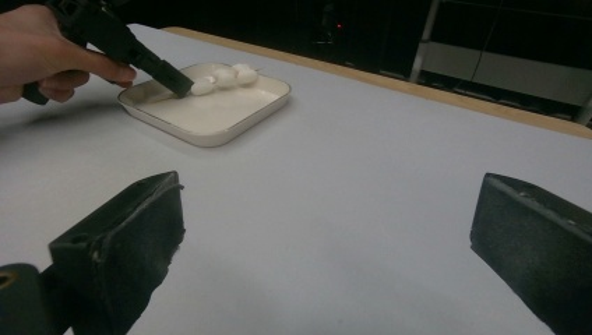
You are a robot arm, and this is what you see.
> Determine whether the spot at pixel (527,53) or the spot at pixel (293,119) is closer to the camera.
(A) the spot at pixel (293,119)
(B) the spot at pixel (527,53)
A
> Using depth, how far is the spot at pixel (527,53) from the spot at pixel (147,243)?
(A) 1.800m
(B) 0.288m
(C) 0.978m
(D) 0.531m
A
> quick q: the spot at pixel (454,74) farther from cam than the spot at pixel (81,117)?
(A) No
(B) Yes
B
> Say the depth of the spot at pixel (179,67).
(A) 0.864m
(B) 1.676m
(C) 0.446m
C
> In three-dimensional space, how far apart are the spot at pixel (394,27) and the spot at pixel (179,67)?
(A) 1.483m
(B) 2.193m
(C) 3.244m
A
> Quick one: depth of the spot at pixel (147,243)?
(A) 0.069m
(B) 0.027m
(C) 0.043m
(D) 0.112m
A
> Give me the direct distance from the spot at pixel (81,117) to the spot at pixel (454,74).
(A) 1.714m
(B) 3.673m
A
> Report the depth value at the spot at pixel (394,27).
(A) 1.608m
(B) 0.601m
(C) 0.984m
A
